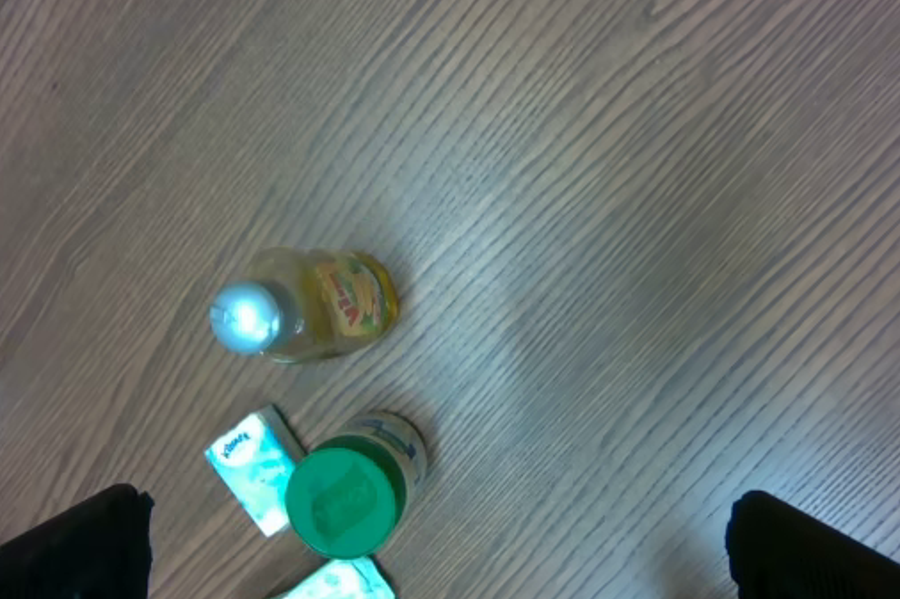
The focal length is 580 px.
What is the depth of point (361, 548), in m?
0.324
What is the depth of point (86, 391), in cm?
44.2
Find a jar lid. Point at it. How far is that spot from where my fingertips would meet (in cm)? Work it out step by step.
Where the fingertips would meet: at (452, 518), depth ~ 9.5 cm
Jar lid: at (342, 507), depth ~ 32.5 cm
Ahead = object depth - fingertip depth = 32.5 - 9.5 = 23.0 cm
Right of the fingertips ~ -6.3 cm
Down from the fingertips ~ 7.8 cm
Distance = sqrt(ahead**2 + right**2 + down**2) = sqrt(23.0**2 + (-6.3)**2 + 7.8**2) = 25.1 cm
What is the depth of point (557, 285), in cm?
37.8
